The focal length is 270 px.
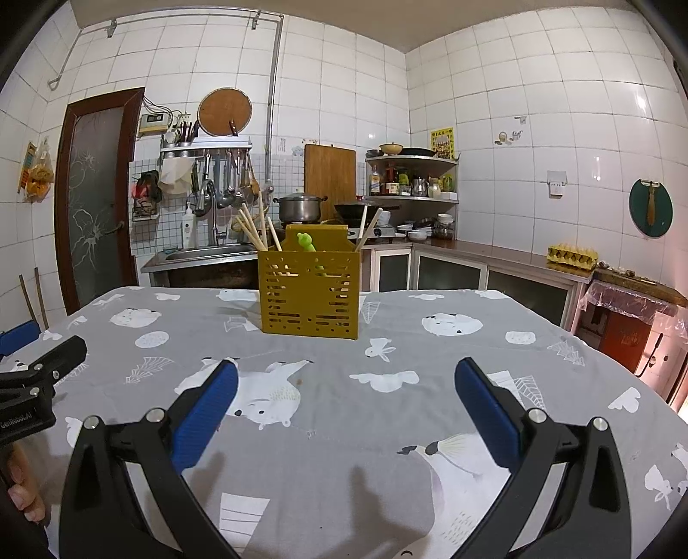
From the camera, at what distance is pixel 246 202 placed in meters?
1.505

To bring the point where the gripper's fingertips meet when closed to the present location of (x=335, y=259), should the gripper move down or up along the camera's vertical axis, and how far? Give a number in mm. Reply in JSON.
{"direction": "up", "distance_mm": 68}

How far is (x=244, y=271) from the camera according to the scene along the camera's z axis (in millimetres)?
1228

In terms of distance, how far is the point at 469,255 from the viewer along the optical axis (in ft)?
4.278

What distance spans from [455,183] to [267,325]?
6.504ft

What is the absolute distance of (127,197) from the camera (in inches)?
45.56

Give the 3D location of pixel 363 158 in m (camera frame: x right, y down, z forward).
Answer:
(0.149, -1.005, 1.986)

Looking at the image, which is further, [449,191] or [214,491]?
[449,191]

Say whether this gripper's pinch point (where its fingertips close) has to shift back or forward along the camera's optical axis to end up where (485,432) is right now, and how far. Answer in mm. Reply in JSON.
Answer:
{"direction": "back", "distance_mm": 57}

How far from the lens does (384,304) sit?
514 mm

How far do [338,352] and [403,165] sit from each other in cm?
197.8

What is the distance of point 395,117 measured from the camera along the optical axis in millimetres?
2065

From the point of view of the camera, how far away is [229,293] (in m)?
0.558

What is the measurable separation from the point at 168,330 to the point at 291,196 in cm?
115.7

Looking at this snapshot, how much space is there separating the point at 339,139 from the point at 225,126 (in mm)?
873

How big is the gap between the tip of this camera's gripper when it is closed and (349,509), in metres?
0.117

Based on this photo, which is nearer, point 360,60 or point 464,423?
point 464,423

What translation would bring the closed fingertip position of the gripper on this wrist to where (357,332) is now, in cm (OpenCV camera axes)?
(1.8, 3.8, 26.4)

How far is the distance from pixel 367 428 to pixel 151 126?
6.055 ft

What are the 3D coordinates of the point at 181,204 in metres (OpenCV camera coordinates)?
(-1.015, -0.485, 1.368)

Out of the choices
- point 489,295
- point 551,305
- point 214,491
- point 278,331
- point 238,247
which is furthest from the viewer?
point 238,247

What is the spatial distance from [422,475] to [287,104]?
205.2 cm

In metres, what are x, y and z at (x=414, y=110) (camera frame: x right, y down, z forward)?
(0.662, -1.638, 2.080)

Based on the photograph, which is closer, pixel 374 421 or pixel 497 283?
pixel 374 421

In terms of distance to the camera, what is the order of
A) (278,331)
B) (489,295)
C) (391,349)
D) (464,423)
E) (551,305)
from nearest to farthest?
(464,423), (391,349), (278,331), (489,295), (551,305)

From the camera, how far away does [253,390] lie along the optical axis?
0.847 ft

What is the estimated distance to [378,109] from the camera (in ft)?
6.421
